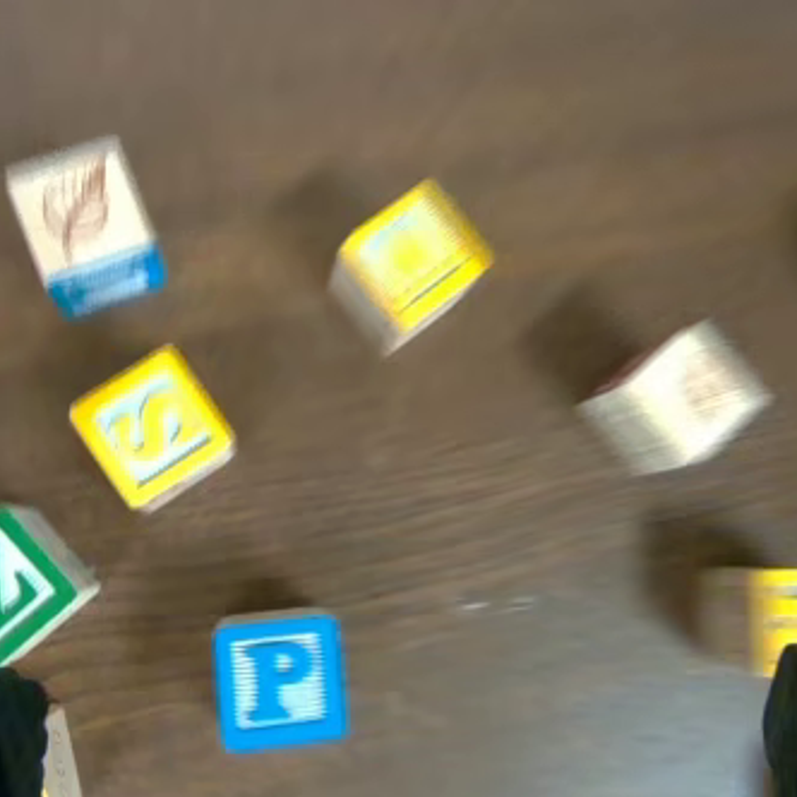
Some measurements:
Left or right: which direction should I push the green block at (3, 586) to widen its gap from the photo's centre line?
left
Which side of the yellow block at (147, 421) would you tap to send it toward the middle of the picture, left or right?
left
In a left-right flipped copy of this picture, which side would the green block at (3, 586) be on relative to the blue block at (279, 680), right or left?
right
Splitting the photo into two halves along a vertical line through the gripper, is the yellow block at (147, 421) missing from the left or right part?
right
